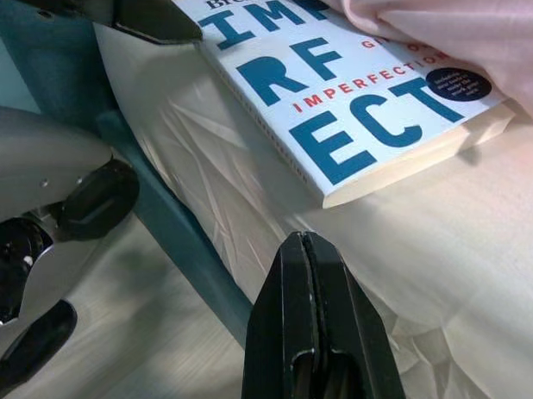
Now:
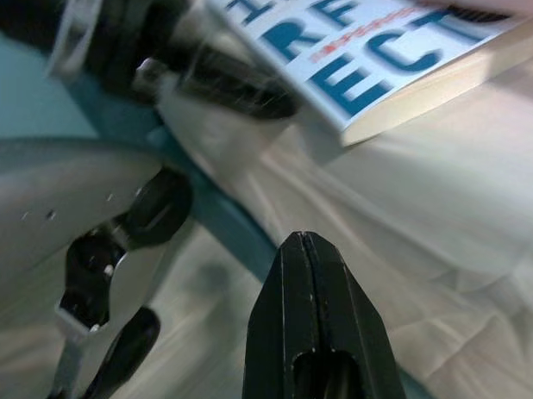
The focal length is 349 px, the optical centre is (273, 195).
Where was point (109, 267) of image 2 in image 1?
[28, 258]
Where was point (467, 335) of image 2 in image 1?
hidden
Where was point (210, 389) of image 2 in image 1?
[121, 396]
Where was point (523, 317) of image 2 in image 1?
[445, 366]
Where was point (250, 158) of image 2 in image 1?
[209, 170]
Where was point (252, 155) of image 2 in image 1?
[212, 167]
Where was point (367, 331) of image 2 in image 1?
on the gripper
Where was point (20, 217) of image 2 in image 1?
out of view
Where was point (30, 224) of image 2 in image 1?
out of view
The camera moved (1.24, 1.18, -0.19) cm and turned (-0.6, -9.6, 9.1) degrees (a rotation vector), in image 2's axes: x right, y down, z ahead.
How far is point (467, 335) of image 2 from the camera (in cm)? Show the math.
Same point in image 1: hidden, so can't triangulate
Depth ≈ 19.9 cm
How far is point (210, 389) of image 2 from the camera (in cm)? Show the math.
Same point in image 1: (121, 396)
Lens distortion: small
Without the rotation = (121, 396) rotated by (0.6, 9.6, -9.1) degrees = (218, 397)
Parallax in x = 218 - 210 = 8 px, too small to triangulate
Depth ≈ 54.3 cm
